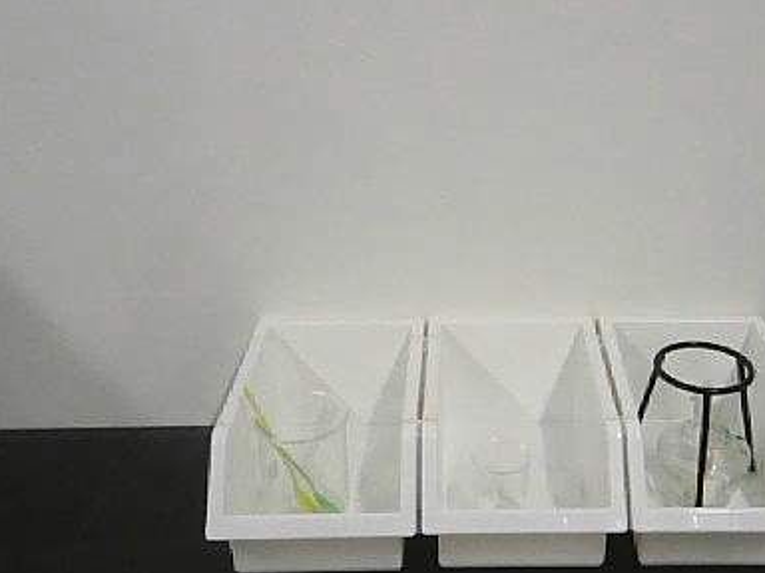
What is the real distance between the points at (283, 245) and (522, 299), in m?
0.223
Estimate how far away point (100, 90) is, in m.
0.827
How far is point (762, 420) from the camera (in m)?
0.867
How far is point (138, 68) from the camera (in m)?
0.820
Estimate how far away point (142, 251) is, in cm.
88.0
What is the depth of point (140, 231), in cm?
87.2
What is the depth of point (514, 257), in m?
0.893
